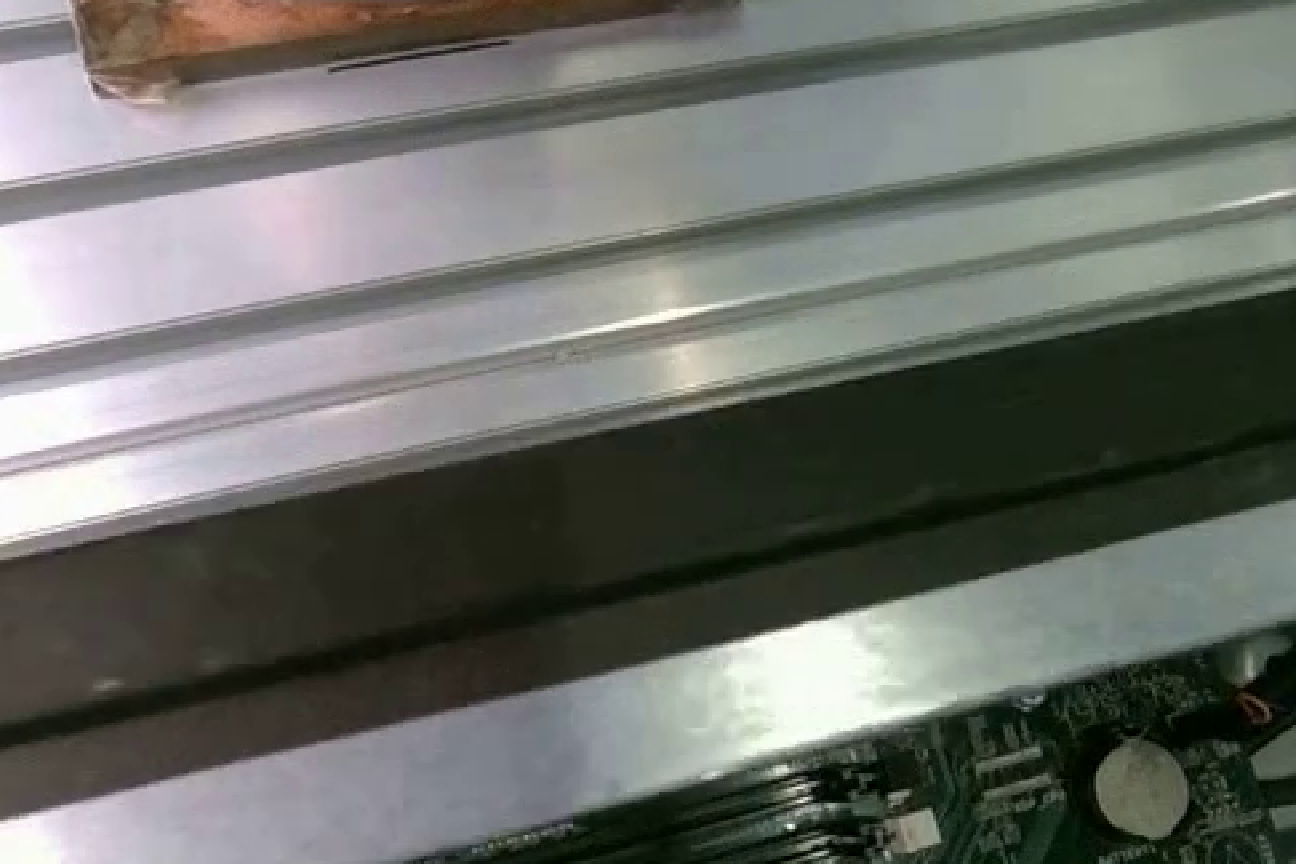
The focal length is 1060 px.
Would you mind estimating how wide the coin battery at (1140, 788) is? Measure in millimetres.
about 20 millimetres

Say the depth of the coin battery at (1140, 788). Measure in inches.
about 8.2 inches

